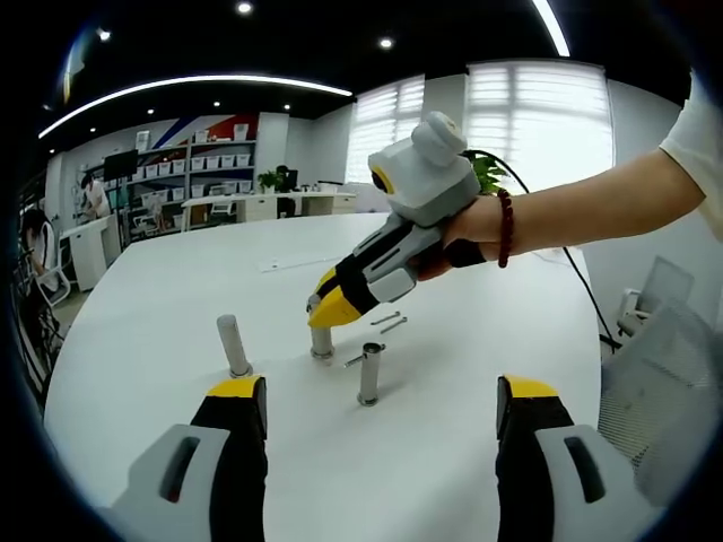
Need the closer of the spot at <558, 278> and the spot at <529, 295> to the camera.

spot at <529, 295>

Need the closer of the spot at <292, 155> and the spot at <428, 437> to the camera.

spot at <428, 437>

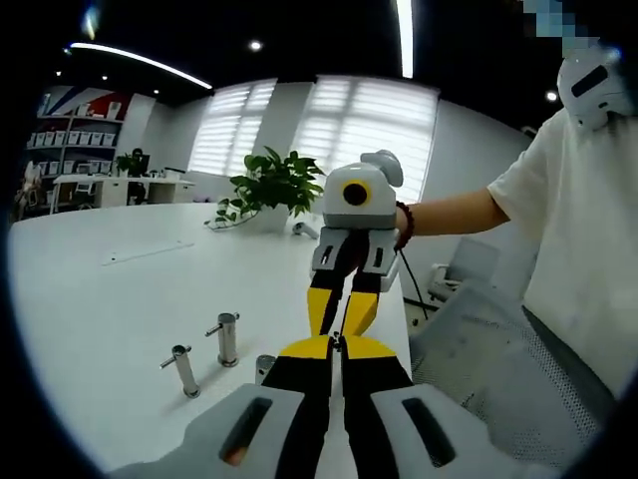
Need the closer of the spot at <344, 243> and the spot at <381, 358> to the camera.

spot at <381, 358>

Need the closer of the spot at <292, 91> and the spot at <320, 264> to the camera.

spot at <320, 264>

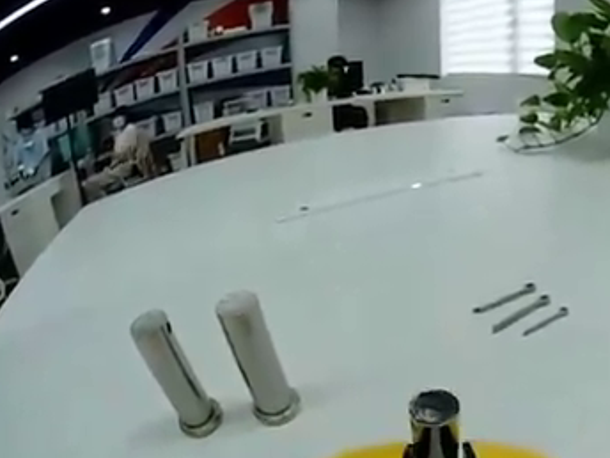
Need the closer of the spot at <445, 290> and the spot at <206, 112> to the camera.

spot at <445, 290>

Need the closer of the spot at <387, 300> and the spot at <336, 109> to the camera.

spot at <387, 300>

